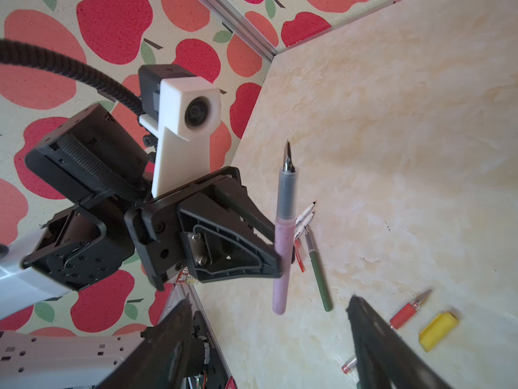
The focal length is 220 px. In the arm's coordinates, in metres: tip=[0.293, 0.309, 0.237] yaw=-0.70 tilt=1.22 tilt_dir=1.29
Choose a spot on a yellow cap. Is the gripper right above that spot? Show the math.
Yellow cap: at (430, 336)
Going straight down, the gripper lands at: (429, 321)
Error right in the image ≈ -0.001 m
Error up in the image ≈ -0.013 m
Image right, in the arm's axes = (cos(yaw), sin(yaw)) = (cos(-0.70), sin(-0.70)) = (0.765, -0.644)
Image up, in the arm's axes = (-sin(yaw), cos(yaw)) = (0.644, 0.765)
Move = error right · image right + error up · image up = -0.001 · (0.765, -0.644) + (-0.013) · (0.644, 0.765) = (-0.009, -0.009) m
Goal = tip + move = (0.293, 0.309) + (-0.009, -0.009) = (0.284, 0.300) m
Length of the move = √((-0.009)² + (-0.009)²) = 0.013 m
Lined up (within 0.02 m)? 0.013 < 0.02, so yes
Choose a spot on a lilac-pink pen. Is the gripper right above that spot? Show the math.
Lilac-pink pen: at (287, 182)
Going straight down, the gripper lands at: (429, 321)
Error right in the image ≈ 0.019 m (measured in the arm's xy plane; from this camera angle, the point appears left of the landing spot)
Error up in the image ≈ 0.050 m
Image right, in the arm's axes = (cos(yaw), sin(yaw)) = (cos(-0.70), sin(-0.70)) = (0.765, -0.644)
Image up, in the arm's axes = (-sin(yaw), cos(yaw)) = (0.644, 0.765)
Move = error right · image right + error up · image up = 0.019 · (0.765, -0.644) + 0.050 · (0.644, 0.765) = (0.047, 0.026) m
Goal = tip + move = (0.293, 0.309) + (0.047, 0.026) = (0.340, 0.335) m
Length of the move = √(0.047² + 0.026²) = 0.054 m
Lined up (within 0.02 m)? 0.054 ≥ 0.02, so no
